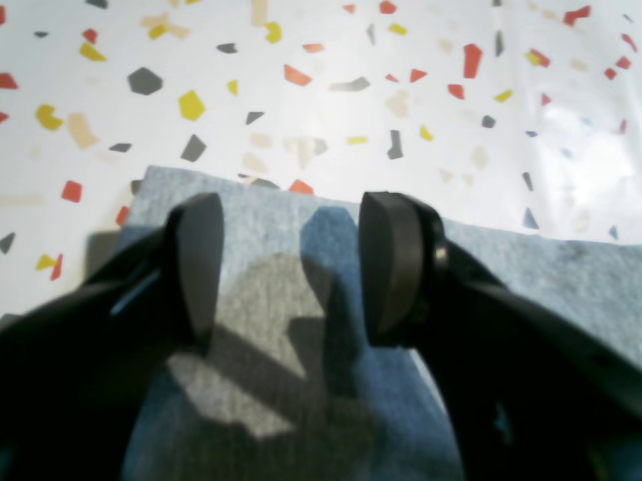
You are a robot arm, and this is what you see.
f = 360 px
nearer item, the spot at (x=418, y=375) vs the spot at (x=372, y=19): the spot at (x=418, y=375)
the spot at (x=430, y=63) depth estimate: 18 cm
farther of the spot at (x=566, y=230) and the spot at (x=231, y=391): the spot at (x=566, y=230)
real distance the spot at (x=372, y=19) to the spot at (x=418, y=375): 16 cm
